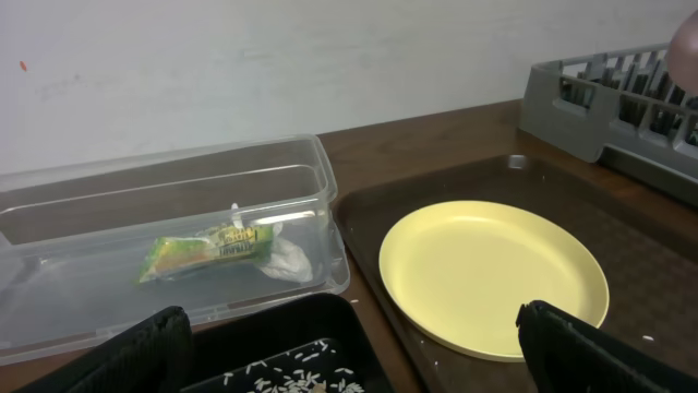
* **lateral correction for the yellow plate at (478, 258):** right
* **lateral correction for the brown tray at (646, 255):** right
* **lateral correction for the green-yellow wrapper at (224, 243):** left
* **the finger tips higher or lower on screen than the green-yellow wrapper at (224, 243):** lower
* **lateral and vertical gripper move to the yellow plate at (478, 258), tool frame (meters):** 0.121 right and 0.128 down
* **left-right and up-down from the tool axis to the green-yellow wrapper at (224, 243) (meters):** 0.118 left and 0.110 down
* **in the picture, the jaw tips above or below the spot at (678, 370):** above
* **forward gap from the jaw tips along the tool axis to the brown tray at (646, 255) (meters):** 0.201
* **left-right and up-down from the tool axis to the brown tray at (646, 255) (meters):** 0.276 right and 0.122 down
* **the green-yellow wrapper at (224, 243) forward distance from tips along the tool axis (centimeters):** 20.3
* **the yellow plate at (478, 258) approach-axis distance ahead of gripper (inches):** 8.1
